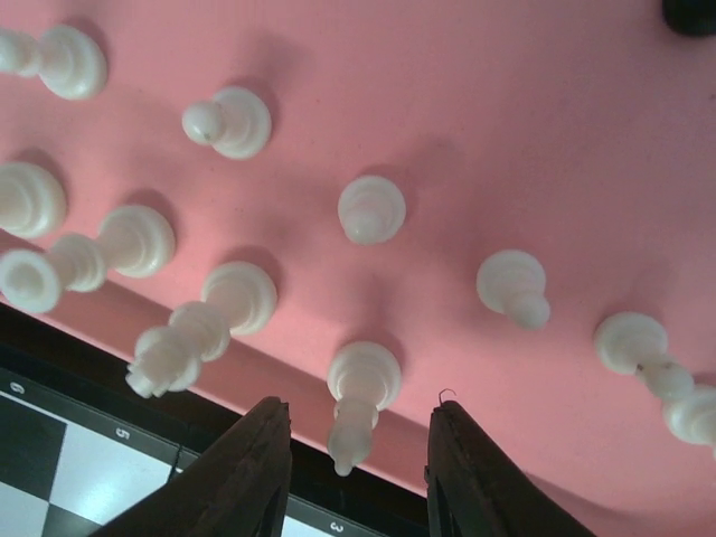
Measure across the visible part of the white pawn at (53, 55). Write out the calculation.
Real span ≈ 1.4 cm
Opposite edges: (53, 27), (53, 92)
Span in the image = 92 - 27 = 65 px
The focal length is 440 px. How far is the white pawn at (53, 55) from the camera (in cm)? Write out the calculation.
Distance from the camera = focal length × real span / span in the image = 440 × 1.4 / 65 = 9.5 cm
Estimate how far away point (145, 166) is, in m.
0.110
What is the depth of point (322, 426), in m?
0.117
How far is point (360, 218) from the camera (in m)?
0.085
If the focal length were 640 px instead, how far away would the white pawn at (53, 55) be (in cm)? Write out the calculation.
Distance from the camera = focal length × real span / span in the image = 640 × 1.4 / 65 = 13.8 cm
